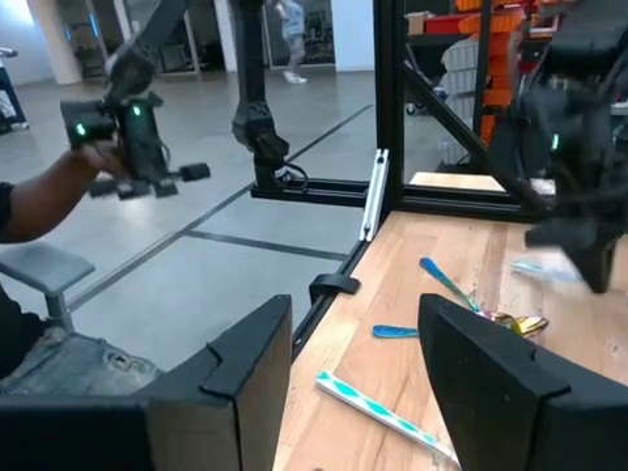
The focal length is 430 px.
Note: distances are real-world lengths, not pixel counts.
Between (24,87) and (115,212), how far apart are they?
424.5 cm

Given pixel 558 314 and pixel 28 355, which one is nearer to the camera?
pixel 558 314

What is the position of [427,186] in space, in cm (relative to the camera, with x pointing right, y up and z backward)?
(19.9, 8.6, -74.6)

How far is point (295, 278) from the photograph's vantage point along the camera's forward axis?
203.0cm

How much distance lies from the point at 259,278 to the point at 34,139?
3.751 metres

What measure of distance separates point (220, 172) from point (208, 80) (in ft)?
11.126

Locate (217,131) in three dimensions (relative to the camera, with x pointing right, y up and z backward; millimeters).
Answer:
(-1030, 1115, -4541)

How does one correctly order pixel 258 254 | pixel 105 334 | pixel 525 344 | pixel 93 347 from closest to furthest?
pixel 525 344
pixel 93 347
pixel 105 334
pixel 258 254

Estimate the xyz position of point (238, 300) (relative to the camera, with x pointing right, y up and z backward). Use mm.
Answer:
(-339, -292, -1911)

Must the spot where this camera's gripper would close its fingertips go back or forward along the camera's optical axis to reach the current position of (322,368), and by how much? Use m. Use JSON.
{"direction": "forward", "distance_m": 0.316}

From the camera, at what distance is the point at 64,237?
8.804ft

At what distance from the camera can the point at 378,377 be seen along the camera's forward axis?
1.337 ft

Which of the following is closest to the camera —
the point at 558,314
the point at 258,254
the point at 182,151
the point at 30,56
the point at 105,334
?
the point at 558,314

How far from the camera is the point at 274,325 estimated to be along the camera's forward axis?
0.085 meters

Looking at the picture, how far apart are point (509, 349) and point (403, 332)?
39.6 centimetres

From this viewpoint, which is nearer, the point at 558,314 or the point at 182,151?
the point at 558,314

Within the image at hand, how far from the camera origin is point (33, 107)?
5.422 m

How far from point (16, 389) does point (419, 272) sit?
0.572 meters

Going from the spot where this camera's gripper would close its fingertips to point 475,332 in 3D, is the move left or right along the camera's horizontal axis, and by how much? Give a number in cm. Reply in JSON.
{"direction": "right", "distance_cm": 2.1}

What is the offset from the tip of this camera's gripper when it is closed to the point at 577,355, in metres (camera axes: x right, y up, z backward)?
(0.245, -0.097, -0.297)

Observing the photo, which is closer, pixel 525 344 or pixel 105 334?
pixel 525 344

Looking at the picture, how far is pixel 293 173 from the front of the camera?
2.702 feet

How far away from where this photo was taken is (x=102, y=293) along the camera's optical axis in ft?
6.754

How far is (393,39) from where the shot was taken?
590mm

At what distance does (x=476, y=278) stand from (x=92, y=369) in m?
0.582

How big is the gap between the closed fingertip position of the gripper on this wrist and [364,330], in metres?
0.371

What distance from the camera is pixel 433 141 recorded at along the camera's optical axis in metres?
3.331
